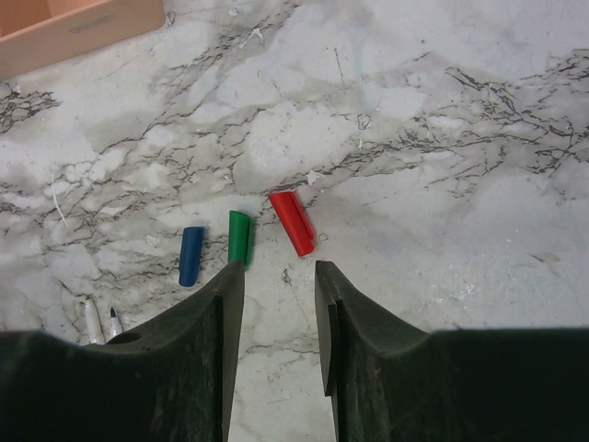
[request] The white pen at [93, 321], left of the hand or right of it? Reply in plain English.
[reply] Confirmed: left.
[request] Suppose you drive the end effector forward by 6 in. Would you still come up short of the blue cap at [193, 235]? Yes or no?
[reply] No
[request] Need to know: does aligning with the green cap at [242, 225] require a leftward move of the jaws? Yes or no?
[reply] Yes
[request] Check whether the end effector's approach axis comes within 0.7 in of the red cap at [285, 202]. Yes or no?
[reply] No
[request] Is the gripper lined up with the blue cap at [193, 235] to within 2 in? Yes or no?
[reply] No
